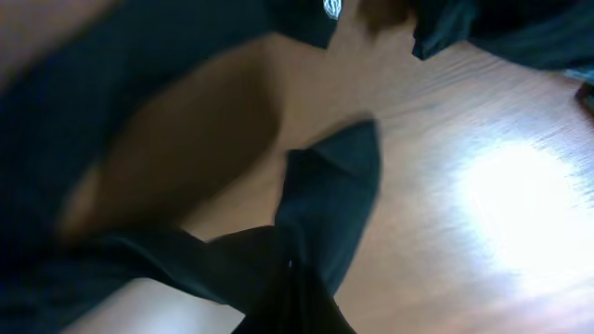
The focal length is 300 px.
> Estimate the real-world distance between point (426, 157) and point (407, 51).
roughly 0.10 m
> If you measured straight from point (128, 176) to point (472, 303) with a ruler, what would you get?
It's about 0.39 m.
> distance camera point (407, 51)
0.26 m from the camera.
> Let me know the depth of point (227, 79).
I'd estimate 0.28 m.
> If you measured straight from point (524, 189) to point (227, 79) with a ruler, what would you get?
Straight line: 0.30 m.
